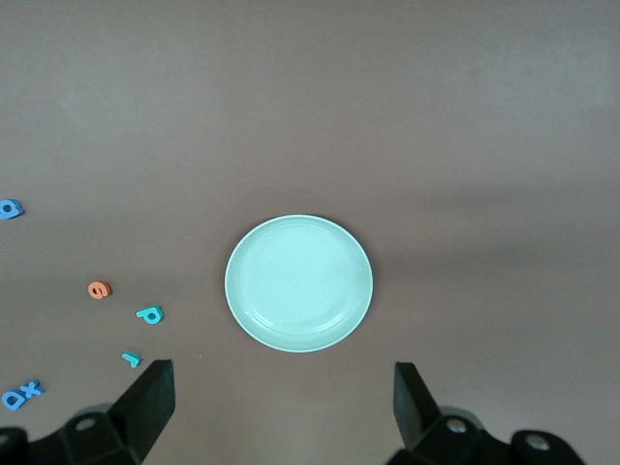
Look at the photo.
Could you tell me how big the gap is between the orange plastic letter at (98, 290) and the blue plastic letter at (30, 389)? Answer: 17.8 centimeters
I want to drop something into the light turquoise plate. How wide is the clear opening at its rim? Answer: 18.7 centimeters
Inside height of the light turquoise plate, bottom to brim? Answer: 1.9 centimeters
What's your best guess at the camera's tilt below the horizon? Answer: 75 degrees
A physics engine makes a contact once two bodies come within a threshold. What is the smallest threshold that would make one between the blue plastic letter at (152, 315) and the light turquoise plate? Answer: 10.5 centimeters
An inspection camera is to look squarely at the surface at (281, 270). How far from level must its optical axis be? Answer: 89 degrees
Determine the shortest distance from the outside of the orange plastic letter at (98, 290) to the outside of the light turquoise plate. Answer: 16.6 centimeters
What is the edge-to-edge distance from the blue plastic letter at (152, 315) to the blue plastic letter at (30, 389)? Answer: 20.0 centimeters
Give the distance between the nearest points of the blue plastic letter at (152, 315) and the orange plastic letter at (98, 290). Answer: 4.6 centimeters
